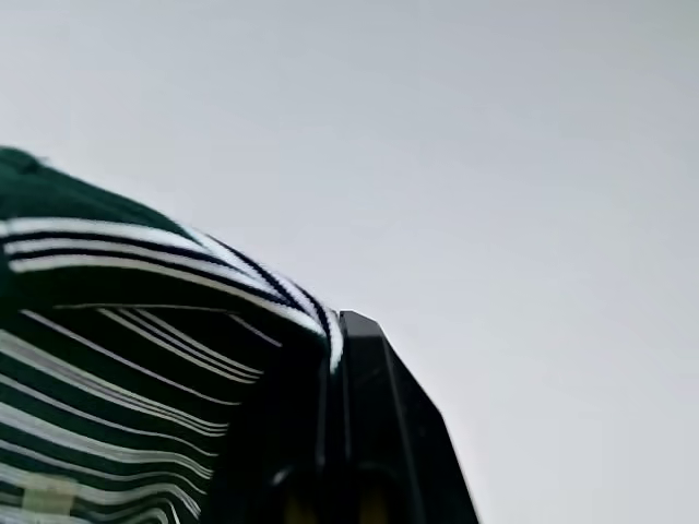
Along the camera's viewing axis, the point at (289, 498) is 6cm out.
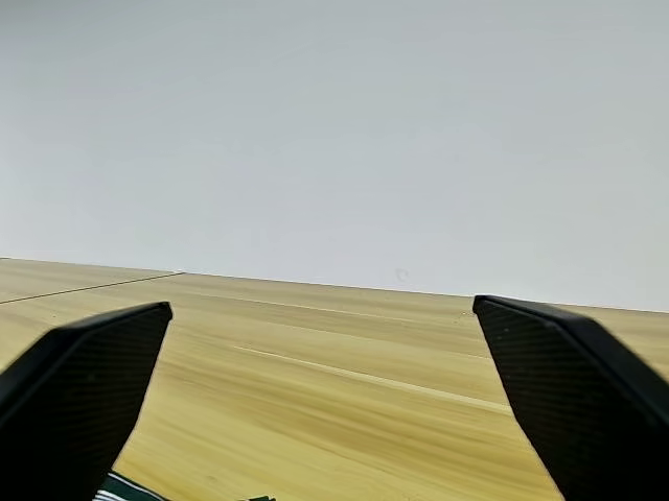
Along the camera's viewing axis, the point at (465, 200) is 61cm out.
